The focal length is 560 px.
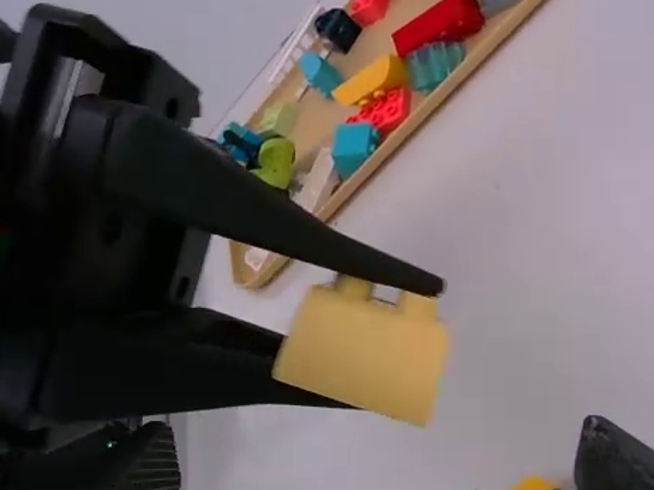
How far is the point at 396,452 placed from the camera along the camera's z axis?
0.29 m

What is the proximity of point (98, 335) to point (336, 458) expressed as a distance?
0.24 meters

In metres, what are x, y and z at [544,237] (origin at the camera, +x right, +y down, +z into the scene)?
(0.114, -0.004, 0.283)

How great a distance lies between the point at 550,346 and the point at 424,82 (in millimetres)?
234

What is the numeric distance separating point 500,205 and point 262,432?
0.733ft

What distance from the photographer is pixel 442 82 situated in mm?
393

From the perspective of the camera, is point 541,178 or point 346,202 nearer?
point 541,178

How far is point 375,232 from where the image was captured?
1.302ft

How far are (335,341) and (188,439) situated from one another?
0.39m

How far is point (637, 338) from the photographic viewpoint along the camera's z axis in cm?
22.2

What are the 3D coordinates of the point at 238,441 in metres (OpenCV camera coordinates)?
(-0.064, 0.142, 0.405)

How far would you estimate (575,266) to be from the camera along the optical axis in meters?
0.26

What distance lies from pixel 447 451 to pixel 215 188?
0.21m

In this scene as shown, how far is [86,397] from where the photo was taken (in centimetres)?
11.6

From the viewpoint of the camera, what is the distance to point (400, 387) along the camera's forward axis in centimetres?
11.0

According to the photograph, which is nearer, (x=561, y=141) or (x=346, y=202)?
(x=561, y=141)

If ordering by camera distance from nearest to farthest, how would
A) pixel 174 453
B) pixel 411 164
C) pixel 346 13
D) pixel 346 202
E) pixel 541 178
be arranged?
pixel 174 453 < pixel 541 178 < pixel 411 164 < pixel 346 202 < pixel 346 13

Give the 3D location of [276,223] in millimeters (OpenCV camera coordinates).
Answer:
(-11, -5, 120)

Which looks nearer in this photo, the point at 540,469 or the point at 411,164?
the point at 540,469

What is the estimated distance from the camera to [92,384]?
0.12 meters

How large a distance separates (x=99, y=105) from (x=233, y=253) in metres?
0.41

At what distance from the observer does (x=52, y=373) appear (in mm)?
115

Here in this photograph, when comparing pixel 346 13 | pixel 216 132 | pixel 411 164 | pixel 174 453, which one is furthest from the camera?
pixel 216 132
